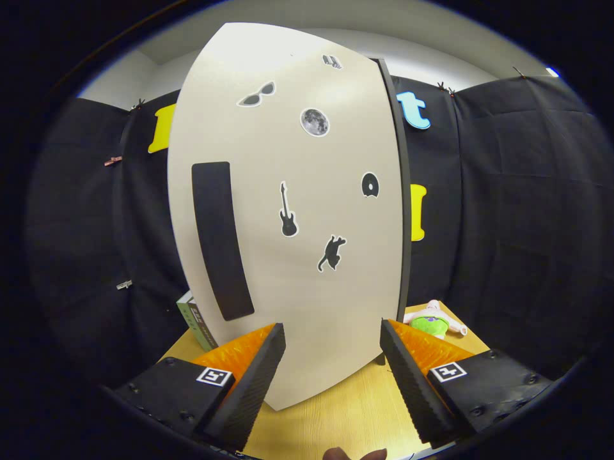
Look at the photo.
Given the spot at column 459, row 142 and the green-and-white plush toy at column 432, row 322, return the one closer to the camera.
green-and-white plush toy at column 432, row 322
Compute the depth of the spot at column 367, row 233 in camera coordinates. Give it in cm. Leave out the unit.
32.7
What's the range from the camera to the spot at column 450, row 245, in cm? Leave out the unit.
111.3
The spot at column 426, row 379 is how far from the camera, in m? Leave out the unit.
0.057
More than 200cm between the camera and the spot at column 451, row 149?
no
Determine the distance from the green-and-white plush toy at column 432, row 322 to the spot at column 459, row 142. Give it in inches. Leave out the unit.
48.6
